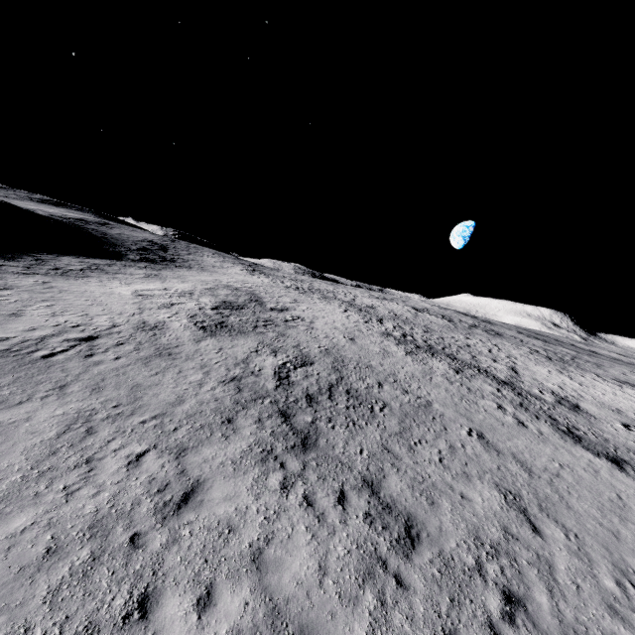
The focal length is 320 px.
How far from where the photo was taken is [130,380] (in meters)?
12.3

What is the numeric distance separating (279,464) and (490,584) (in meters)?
5.98

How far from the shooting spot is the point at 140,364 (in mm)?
13750

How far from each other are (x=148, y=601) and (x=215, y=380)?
338 inches

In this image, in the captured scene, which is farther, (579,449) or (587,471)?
(579,449)

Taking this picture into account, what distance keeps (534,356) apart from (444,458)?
1200 inches

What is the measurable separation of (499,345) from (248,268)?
5126 cm

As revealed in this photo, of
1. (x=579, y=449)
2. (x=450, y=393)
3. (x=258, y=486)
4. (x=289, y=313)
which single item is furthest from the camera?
(x=289, y=313)

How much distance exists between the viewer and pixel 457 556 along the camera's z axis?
800 cm

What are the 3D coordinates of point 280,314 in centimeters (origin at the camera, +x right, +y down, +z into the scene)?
(-339, -32, 2897)

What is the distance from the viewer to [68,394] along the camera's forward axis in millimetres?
10742

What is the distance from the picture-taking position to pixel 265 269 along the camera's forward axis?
79.0 metres

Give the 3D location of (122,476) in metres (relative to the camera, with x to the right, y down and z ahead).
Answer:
(-4.98, 4.07, 8.12)

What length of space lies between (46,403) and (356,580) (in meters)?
10.4

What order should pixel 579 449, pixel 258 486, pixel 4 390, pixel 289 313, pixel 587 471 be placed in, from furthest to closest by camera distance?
1. pixel 289 313
2. pixel 579 449
3. pixel 587 471
4. pixel 4 390
5. pixel 258 486

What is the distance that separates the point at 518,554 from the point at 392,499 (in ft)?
11.1

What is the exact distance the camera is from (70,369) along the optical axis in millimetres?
12180

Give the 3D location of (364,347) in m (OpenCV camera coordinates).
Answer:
(3.53, 2.26, 23.75)

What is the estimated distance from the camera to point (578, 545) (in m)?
9.12

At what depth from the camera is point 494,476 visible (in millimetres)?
11422

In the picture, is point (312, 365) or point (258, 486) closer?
point (258, 486)

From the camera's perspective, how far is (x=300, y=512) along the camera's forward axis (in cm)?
827

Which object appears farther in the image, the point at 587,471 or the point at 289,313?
the point at 289,313
